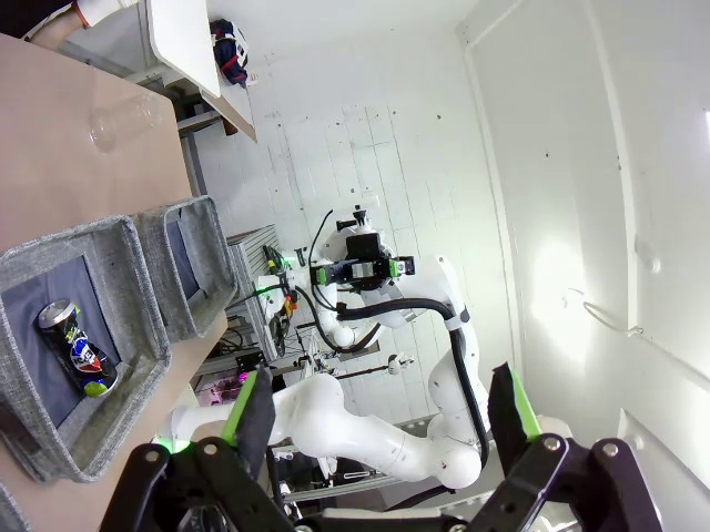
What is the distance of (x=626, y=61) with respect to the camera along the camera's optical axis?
1447 mm

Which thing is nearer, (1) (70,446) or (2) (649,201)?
(1) (70,446)

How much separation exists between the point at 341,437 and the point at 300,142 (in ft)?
9.910

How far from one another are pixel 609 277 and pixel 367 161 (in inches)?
87.10

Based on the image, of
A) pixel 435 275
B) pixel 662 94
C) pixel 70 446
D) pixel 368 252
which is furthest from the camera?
pixel 662 94

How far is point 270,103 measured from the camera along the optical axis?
326.5 cm

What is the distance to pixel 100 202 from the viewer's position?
0.521 metres

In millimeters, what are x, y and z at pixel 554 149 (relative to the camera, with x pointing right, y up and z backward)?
(1309, 830, -2400)

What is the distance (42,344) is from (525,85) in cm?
298.8

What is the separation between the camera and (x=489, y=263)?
3745 millimetres

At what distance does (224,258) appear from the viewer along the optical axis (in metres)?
0.867

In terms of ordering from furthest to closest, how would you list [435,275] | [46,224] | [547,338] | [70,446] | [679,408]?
1. [547,338]
2. [679,408]
3. [435,275]
4. [46,224]
5. [70,446]

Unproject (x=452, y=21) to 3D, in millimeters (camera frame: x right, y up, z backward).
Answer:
(805, 2180, -2956)

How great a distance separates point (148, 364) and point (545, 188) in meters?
2.851

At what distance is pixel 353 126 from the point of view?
3.381 metres

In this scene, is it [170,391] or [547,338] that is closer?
[170,391]

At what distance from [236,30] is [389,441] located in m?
2.337

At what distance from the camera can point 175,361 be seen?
2.184 ft

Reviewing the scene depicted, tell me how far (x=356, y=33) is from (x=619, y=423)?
3.707 meters

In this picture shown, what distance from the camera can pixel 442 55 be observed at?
3269 mm

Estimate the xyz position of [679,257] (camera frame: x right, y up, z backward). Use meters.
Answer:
(1.552, 0.072, -1.510)

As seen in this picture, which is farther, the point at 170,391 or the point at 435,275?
the point at 435,275

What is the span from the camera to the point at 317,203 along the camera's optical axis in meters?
3.484
